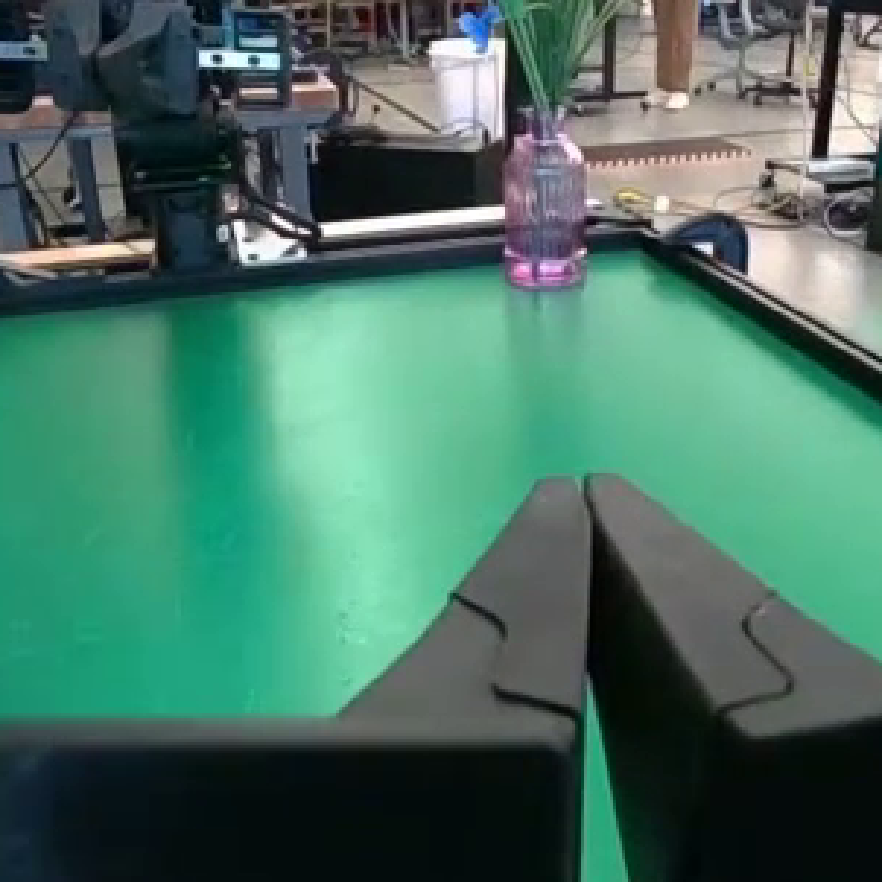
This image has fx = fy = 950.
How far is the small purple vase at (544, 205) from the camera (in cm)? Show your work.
Physical size: about 13.3 cm
Edge pixels: (544, 112), (544, 287)
Apparent size = 287 - 112 = 175 px
Distance from the camera = focal length * physical size / apparent size = 950 * 13.3 / 175 = 72.2 cm
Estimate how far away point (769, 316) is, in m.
0.669
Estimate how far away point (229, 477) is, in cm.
49.6
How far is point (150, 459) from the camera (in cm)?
51.5
